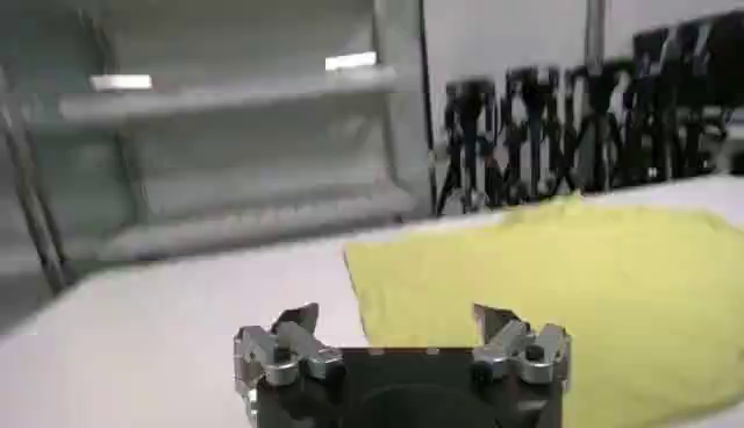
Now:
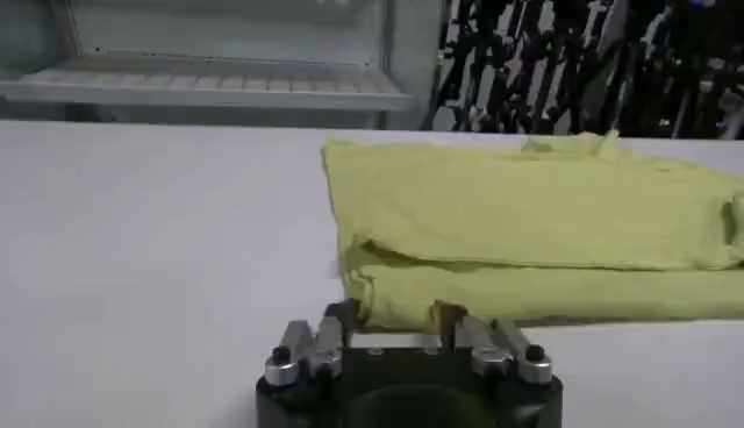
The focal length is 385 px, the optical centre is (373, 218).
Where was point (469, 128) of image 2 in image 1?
[475, 209]
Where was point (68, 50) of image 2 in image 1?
[139, 213]
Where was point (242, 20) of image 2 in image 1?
[271, 164]
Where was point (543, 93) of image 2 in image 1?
[534, 170]
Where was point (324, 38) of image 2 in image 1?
[338, 164]
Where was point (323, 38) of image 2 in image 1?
[337, 165]
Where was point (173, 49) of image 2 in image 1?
[219, 197]
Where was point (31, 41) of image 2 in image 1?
[117, 214]
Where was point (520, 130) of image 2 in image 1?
[521, 203]
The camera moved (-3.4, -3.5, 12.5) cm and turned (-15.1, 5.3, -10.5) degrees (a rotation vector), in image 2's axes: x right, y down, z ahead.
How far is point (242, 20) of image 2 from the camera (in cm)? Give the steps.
In image 1: (271, 164)
Lens distortion: small
Corrected for the turn = (271, 164) rotated by (15.1, -5.3, 10.5) degrees = (244, 27)
Shift in y = 27 - 20 = 7 px, too small to triangulate
Estimated depth ~ 113.9 cm
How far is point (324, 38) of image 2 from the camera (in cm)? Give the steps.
In image 1: (338, 164)
Lens distortion: small
Corrected for the turn = (338, 164) rotated by (15.1, -5.3, 10.5) degrees = (319, 43)
Shift in x = 319 - 324 = -5 px, too small to triangulate
Estimated depth ~ 120.9 cm
